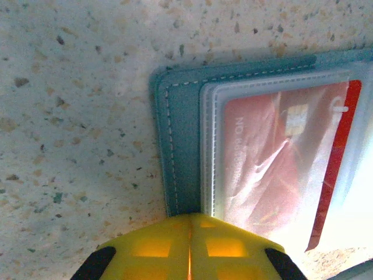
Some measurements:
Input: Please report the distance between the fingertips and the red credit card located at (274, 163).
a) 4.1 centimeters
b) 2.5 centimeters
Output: a) 4.1 centimeters
